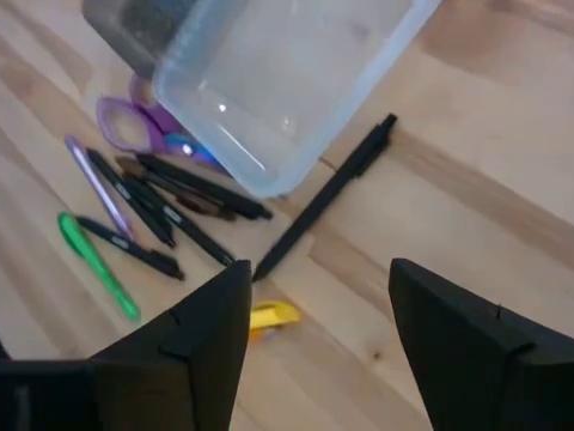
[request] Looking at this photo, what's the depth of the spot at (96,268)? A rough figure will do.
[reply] From where the picture was taken, the spot at (96,268) is about 36 centimeters away.
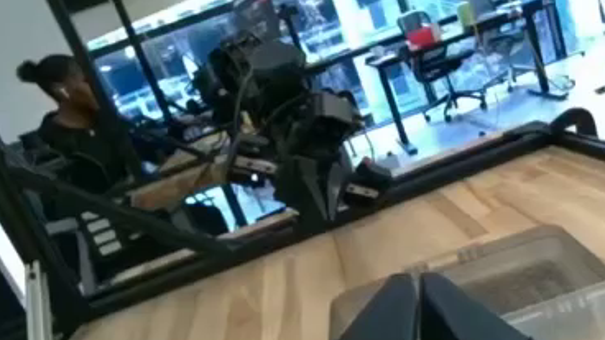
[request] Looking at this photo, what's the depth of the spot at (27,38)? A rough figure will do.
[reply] From where the picture was taken, the spot at (27,38) is about 276 centimeters away.
